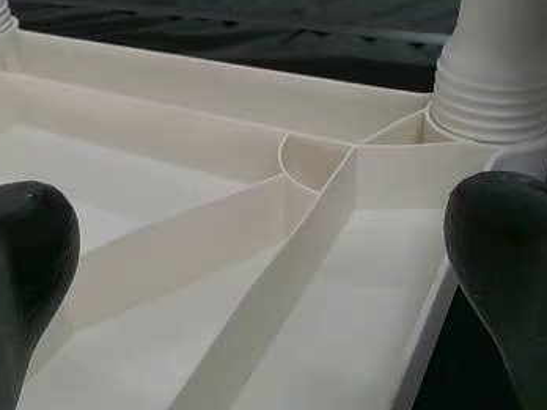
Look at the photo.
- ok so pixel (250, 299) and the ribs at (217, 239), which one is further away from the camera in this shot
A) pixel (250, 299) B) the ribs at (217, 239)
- B
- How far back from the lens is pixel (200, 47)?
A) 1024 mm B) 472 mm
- B
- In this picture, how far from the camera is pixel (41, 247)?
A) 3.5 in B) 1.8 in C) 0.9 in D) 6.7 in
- A
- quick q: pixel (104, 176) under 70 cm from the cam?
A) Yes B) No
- A
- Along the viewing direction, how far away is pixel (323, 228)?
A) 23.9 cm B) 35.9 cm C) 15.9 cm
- A
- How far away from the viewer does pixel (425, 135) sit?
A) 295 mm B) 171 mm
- A
